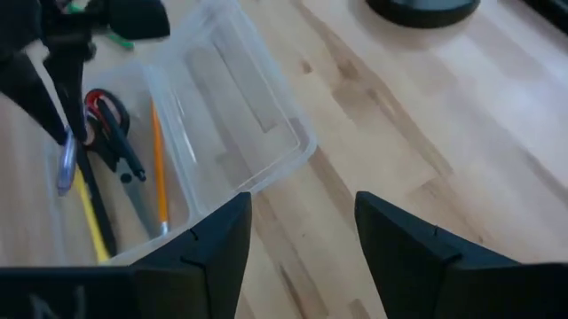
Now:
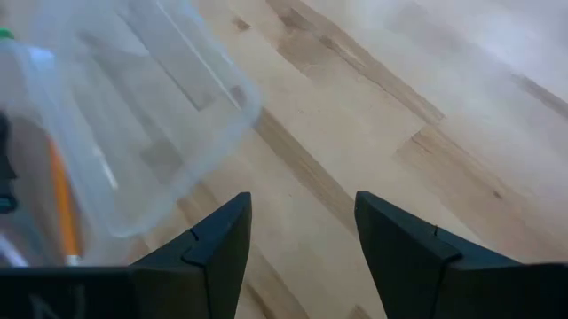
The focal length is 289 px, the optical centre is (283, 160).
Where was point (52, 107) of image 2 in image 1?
[158, 109]
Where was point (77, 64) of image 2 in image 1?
[178, 78]
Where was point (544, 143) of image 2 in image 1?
[529, 208]
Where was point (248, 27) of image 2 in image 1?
[311, 70]
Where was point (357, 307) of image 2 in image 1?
[356, 299]
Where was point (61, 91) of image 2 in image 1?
[165, 98]
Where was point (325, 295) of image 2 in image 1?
[336, 286]
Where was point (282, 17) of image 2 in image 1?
[340, 67]
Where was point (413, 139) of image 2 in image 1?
[424, 185]
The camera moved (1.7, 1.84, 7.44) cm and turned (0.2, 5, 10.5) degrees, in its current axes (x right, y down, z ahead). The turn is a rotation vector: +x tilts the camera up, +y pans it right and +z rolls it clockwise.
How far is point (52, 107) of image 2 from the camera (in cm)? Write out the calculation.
Match in image 1: (158, 109)
Lens distortion: small
Without the rotation = (158, 109) rotated by (-0.2, -5, -10.5) degrees = (119, 135)
Shift in x = 119 - 52 = 67 px
Pixels from centre = 119 - 283 = -164 px
Depth = (focal length × move right - pixels from centre × move ahead) / shift = (289 × 1.7 - (-164) × 7.44) / 67 = (491.3 - (-1220.16)) / 67 = 1711.46 / 67 = 25.5 cm
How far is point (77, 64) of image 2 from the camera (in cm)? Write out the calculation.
Match in image 1: (178, 78)
Lens distortion: small
Without the rotation = (178, 78) rotated by (-0.2, -5, -10.5) degrees = (135, 100)
Shift in x = 135 - 77 = 58 px
Pixels from centre = 135 - 283 = -148 px
Depth = (focal length × move right - pixels from centre × move ahead) / shift = (289 × 1.7 - (-148) × 7.44) / 58 = (491.3 - (-1101.12)) / 58 = 1592.42 / 58 = 27.5 cm
